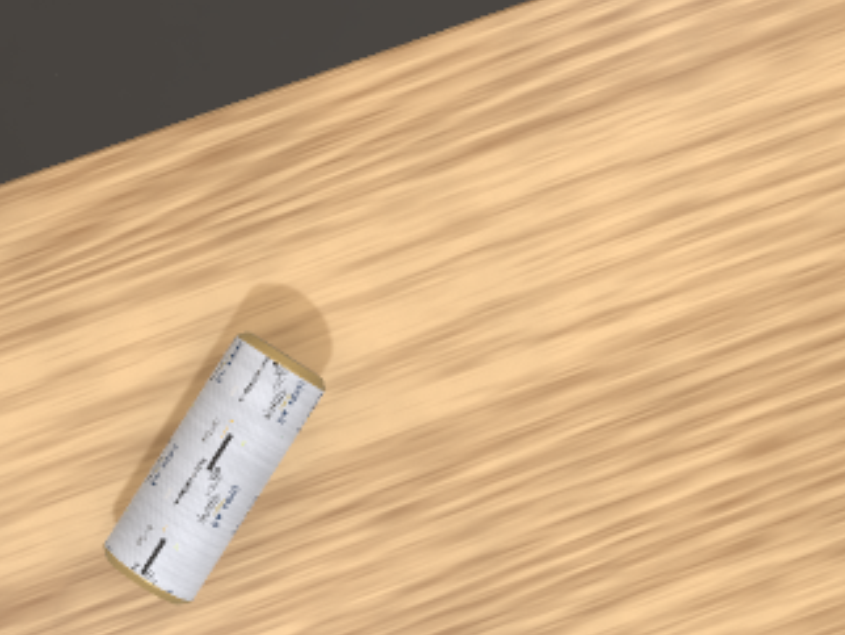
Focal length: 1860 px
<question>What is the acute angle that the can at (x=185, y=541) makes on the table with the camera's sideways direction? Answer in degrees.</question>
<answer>58</answer>
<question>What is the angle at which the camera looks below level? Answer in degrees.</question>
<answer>86</answer>
